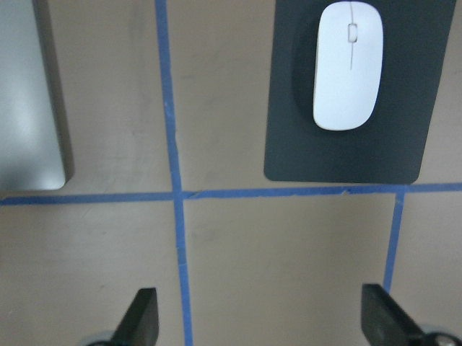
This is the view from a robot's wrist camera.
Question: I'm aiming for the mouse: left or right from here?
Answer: right

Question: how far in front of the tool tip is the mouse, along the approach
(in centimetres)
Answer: 14.8cm

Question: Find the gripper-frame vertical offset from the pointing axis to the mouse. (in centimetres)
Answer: up by 13.7cm

